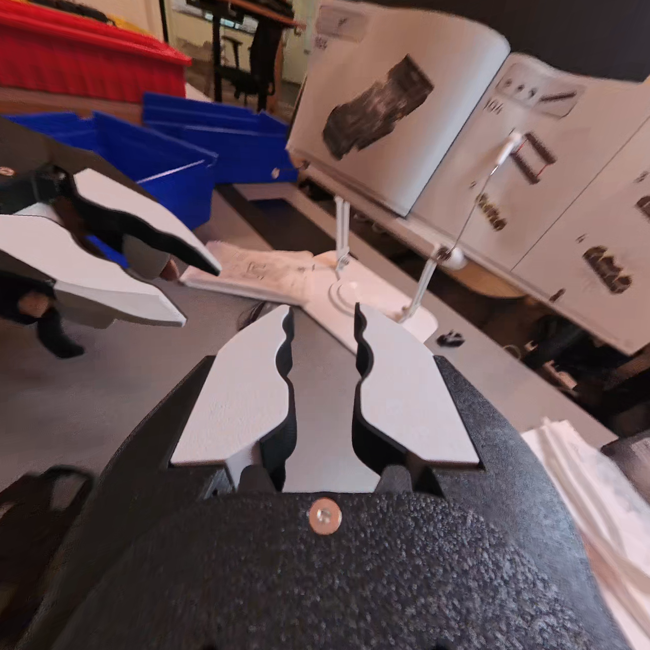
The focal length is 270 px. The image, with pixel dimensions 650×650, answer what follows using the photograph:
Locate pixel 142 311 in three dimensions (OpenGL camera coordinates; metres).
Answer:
(-0.096, 0.007, -0.143)

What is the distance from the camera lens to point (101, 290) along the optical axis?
13.2 centimetres

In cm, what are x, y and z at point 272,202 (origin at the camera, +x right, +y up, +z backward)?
(-11.3, 26.2, -58.5)

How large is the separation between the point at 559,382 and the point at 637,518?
136.5cm

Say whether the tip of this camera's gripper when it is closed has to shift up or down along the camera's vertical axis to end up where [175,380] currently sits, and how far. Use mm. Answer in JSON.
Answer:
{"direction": "down", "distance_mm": 61}

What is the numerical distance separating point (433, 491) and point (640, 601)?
1.013ft

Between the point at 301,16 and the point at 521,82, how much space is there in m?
6.66

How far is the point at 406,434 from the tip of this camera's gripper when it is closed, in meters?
0.09

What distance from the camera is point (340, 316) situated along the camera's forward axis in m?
0.38

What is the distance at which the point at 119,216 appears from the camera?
16.1 centimetres

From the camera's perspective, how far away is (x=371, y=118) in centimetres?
24.0

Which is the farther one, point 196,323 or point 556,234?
point 196,323

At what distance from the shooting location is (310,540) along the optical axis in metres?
0.05

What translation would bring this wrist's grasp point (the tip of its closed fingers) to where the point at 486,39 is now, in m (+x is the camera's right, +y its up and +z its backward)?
(0.113, 0.190, -0.045)

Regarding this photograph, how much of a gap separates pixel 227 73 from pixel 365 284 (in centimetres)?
390.8

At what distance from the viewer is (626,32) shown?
0.16 m

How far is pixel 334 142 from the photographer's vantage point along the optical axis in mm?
269

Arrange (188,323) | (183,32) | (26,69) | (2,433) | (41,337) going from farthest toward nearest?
(183,32) → (26,69) → (188,323) → (41,337) → (2,433)

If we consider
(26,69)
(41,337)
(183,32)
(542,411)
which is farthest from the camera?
(183,32)

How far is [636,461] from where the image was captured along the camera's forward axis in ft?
0.96

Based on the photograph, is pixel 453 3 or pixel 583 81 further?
pixel 453 3

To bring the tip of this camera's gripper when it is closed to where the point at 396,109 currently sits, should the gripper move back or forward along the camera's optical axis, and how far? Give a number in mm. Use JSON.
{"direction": "forward", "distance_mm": 82}

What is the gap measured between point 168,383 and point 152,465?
0.23 meters

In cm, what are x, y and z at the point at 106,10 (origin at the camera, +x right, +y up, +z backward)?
(-332.1, 477.8, -414.5)

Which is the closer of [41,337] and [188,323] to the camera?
[41,337]

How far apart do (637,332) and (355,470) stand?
22.2 centimetres

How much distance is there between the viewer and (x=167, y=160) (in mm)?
434
